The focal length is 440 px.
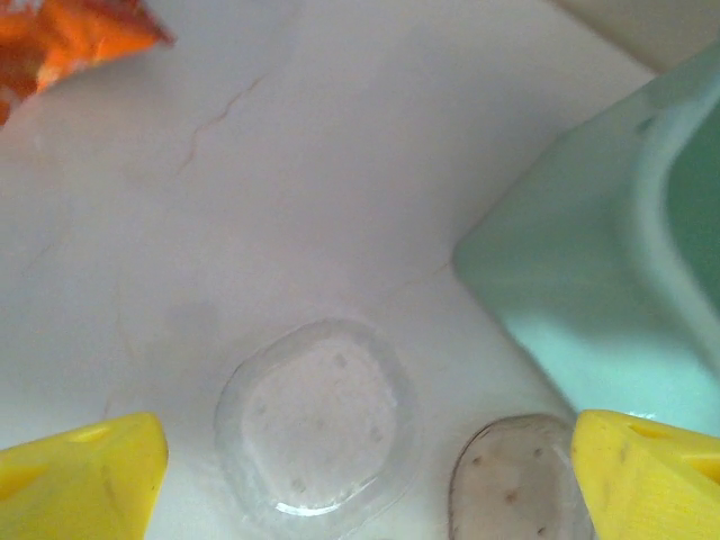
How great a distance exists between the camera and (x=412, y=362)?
0.35 metres

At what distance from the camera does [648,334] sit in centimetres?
23.9

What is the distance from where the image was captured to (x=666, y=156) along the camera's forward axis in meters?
0.19

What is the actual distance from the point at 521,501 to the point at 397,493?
0.12m

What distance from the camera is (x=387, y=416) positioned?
33.8 centimetres

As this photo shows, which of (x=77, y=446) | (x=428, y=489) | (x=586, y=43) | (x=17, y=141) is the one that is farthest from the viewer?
(x=586, y=43)

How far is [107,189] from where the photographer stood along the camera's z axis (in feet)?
0.94

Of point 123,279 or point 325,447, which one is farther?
point 325,447

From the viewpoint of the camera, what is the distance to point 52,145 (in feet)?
0.91

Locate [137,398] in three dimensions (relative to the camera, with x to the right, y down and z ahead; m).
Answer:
(-0.142, 0.083, 0.280)

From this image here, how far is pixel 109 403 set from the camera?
274mm

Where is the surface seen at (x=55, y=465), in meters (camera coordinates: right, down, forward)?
(-0.049, 0.031, 0.070)

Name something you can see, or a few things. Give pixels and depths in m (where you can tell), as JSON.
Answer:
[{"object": "orange snack packet", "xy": [69, 34], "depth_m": 0.232}, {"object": "clear plate", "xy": [316, 423]}, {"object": "brownish plate", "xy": [513, 478], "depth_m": 0.371}]

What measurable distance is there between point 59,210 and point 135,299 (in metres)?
0.07

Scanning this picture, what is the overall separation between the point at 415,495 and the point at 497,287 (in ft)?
0.56

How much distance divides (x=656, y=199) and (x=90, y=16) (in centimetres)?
29.7

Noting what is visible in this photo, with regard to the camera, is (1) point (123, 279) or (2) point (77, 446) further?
(1) point (123, 279)

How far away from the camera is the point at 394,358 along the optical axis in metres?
0.34
